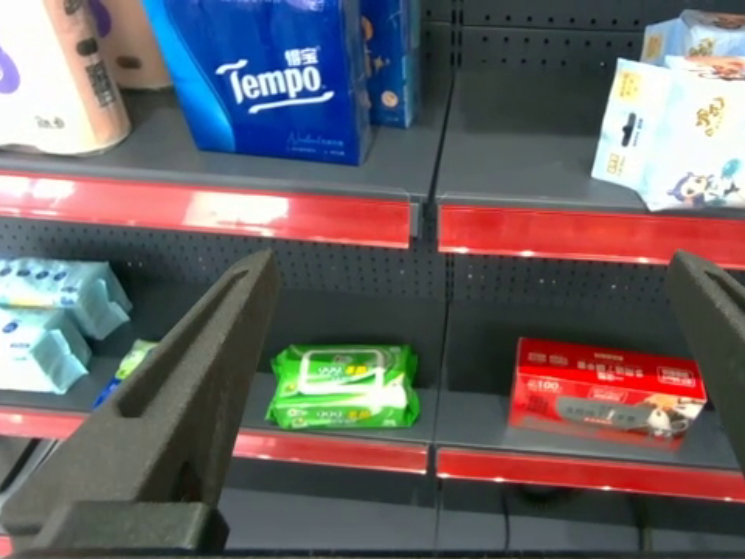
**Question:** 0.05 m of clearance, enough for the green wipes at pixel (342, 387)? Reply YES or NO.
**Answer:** NO.

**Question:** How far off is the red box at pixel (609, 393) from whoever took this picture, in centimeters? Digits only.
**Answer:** 64

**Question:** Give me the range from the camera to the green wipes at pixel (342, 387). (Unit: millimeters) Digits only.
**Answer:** 664

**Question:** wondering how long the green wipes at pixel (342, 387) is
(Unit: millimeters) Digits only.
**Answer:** 179

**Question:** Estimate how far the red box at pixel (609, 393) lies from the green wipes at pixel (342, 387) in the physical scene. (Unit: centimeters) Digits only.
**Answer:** 34

